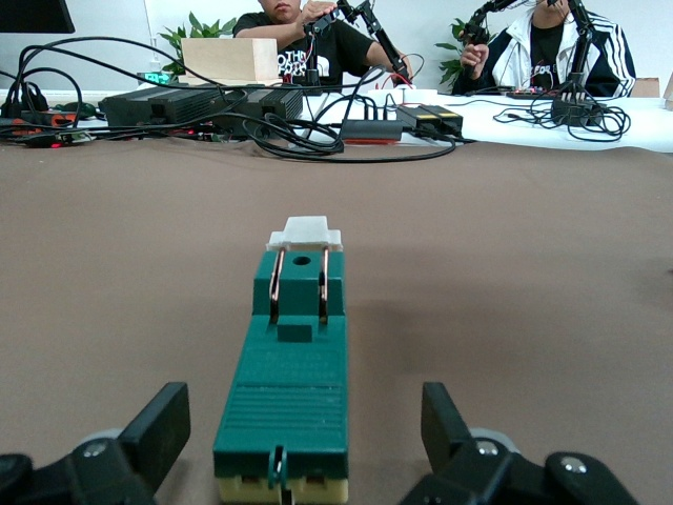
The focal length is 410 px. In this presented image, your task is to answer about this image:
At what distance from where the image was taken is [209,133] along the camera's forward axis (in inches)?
24.41

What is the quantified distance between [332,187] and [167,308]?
0.782 feet

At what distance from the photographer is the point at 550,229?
345mm

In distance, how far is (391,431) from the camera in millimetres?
168

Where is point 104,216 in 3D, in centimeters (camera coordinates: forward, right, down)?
(36.6, -21.2, -3.7)

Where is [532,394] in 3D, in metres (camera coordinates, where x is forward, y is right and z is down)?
(0.186, 0.089, 0.063)

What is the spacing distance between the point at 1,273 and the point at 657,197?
581 millimetres

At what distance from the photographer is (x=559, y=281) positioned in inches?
10.68

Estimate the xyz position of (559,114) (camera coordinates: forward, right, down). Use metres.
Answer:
(0.804, 0.438, -0.284)

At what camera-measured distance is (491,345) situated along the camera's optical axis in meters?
0.215

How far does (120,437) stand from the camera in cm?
11.5

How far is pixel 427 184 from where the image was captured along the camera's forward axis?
1.467 feet

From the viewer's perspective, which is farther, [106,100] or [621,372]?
[106,100]

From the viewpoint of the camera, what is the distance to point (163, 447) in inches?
5.04

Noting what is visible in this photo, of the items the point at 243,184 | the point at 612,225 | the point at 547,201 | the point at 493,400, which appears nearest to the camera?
the point at 493,400

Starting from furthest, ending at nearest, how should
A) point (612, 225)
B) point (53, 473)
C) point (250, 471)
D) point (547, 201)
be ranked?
point (547, 201)
point (612, 225)
point (250, 471)
point (53, 473)

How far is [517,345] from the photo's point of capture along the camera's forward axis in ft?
0.707

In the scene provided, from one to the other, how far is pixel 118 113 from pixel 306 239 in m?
0.611

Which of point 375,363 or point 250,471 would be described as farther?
point 375,363

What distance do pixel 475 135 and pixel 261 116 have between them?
1.182 feet

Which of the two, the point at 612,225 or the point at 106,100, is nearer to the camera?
the point at 612,225

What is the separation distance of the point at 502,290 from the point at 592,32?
1435 mm

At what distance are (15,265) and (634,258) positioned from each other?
0.449m
